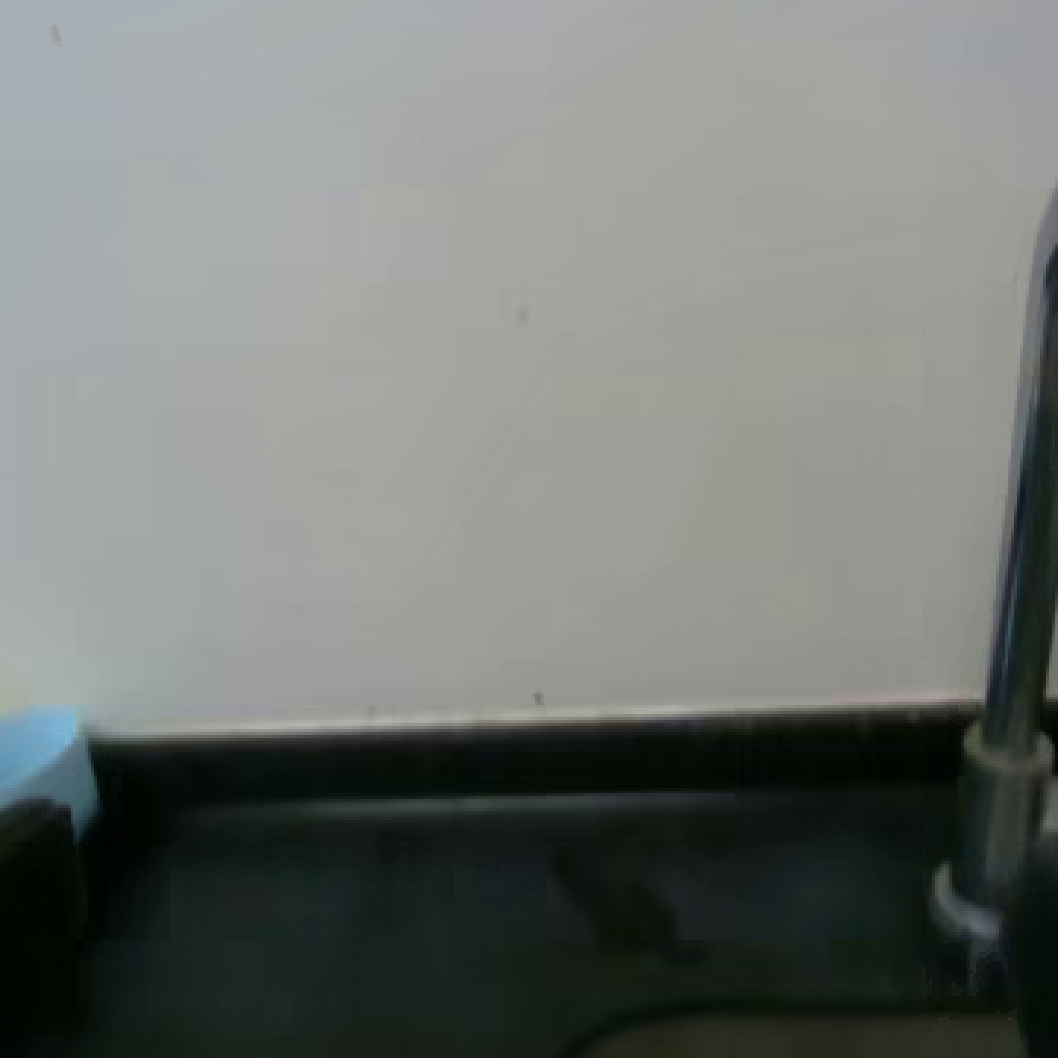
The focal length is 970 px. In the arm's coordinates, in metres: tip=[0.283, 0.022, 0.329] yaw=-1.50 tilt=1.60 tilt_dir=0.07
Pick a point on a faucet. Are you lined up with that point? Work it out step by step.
Faucet: pixel (1044, 474)
Spot straight below the gripper: below the picture
Gap right in the picture ~ 0.171 m
Gap up in the picture ~ 0.268 m
Picture right, in the arm's axes = (cos(yaw), sin(yaw)) = (cos(-1.50), sin(-1.50)) = (0.071, -0.997)
Picture up, in the arm's axes = (-sin(yaw), cos(yaw)) = (0.997, 0.071)
Move = gap right * picture right + gap up * picture up = 0.171 * (0.071, -0.997) + 0.268 * (0.997, 0.071) = (0.279, -0.151) m
New position = tip + move = (0.283, 0.022) + (0.279, -0.151) = (0.562, -0.129) m
Length of the move = sqrt(0.279**2 + (-0.151)**2) = 0.317 m
Lined up (within 0.02 m)? 0.317 >= 0.02, so no
